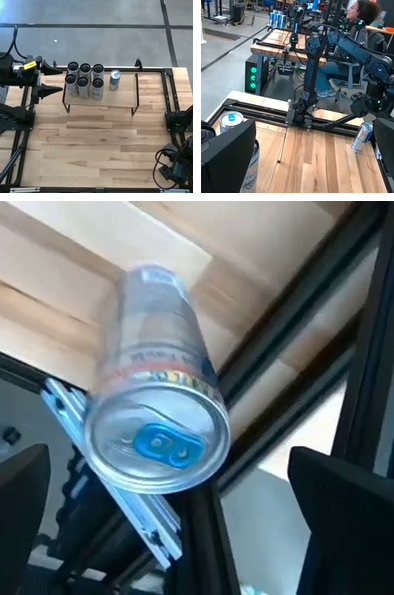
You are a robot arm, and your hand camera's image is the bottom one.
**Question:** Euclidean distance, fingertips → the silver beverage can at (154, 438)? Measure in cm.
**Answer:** about 1.7 centimeters

